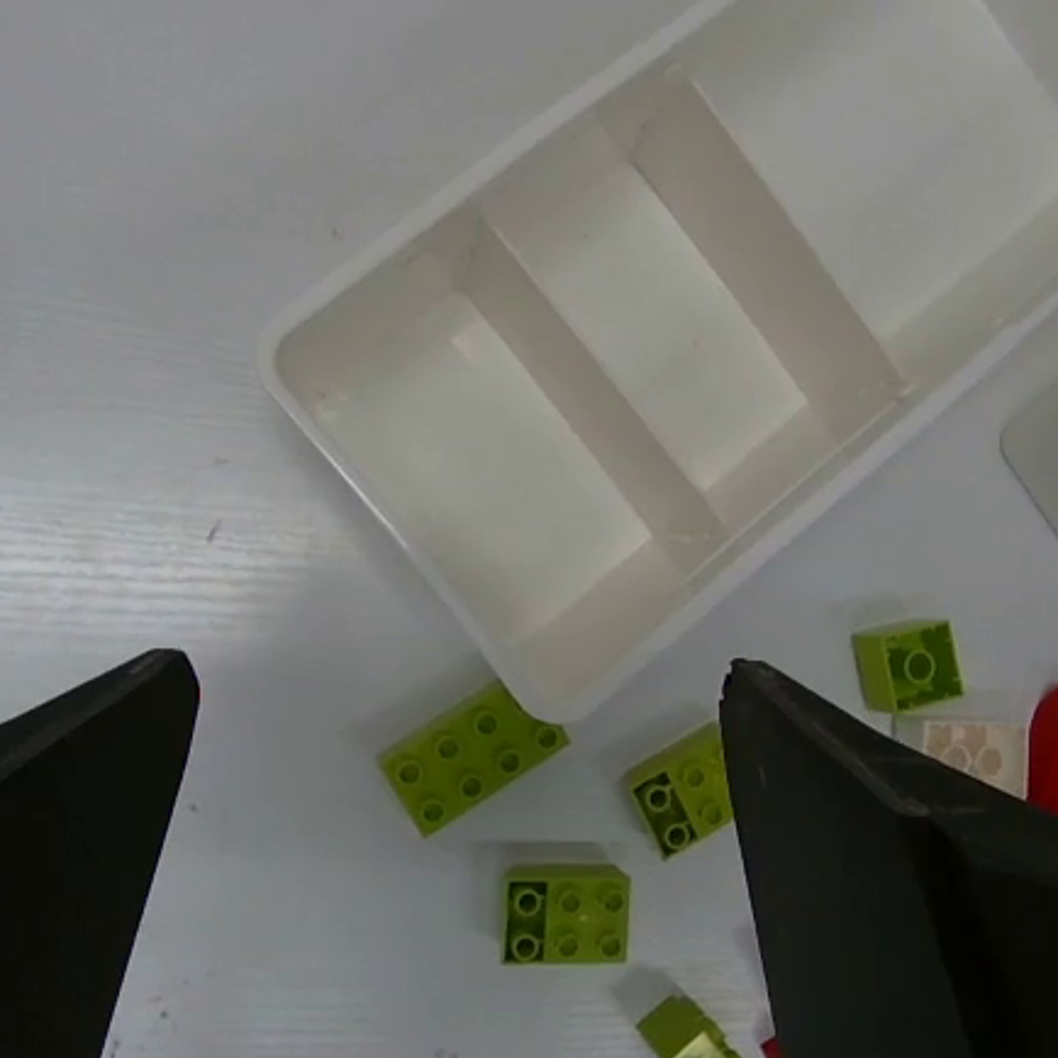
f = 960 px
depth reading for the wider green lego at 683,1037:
34.4 cm
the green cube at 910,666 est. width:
3.8 cm
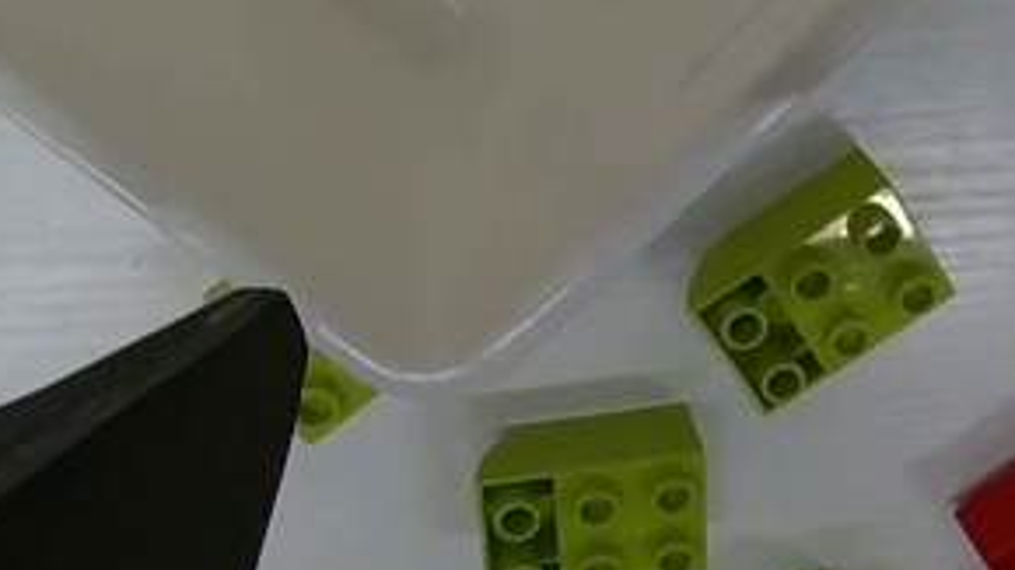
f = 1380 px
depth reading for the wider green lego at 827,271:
26.9 cm
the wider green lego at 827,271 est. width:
4.5 cm
